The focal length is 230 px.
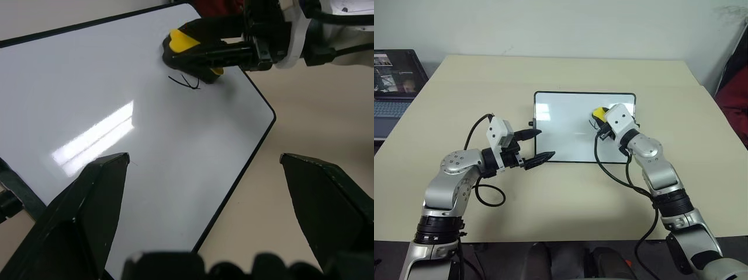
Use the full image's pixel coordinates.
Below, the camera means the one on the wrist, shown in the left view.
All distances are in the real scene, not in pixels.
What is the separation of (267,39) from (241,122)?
0.111 m

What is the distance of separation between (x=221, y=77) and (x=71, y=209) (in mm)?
265

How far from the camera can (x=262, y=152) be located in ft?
0.902

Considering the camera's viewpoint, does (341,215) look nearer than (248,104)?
Yes

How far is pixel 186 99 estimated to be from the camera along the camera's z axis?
0.242 meters

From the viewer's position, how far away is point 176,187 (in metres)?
0.198

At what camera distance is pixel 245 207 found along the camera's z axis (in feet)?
0.702

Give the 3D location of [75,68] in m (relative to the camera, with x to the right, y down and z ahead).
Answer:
(-0.087, -0.058, 0.181)

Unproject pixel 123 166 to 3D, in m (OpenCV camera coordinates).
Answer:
(-0.026, 0.011, 0.096)

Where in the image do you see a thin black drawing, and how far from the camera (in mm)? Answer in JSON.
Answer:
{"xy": [187, 84], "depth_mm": 252}

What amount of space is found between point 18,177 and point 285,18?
22.5 centimetres

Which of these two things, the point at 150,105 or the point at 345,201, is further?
the point at 150,105

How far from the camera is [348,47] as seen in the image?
19.6cm

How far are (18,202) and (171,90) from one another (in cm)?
15.8

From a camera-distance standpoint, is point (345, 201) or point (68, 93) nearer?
point (345, 201)

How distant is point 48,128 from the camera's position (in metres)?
0.155

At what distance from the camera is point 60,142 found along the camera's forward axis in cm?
15.7

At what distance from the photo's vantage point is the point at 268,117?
32.9 cm
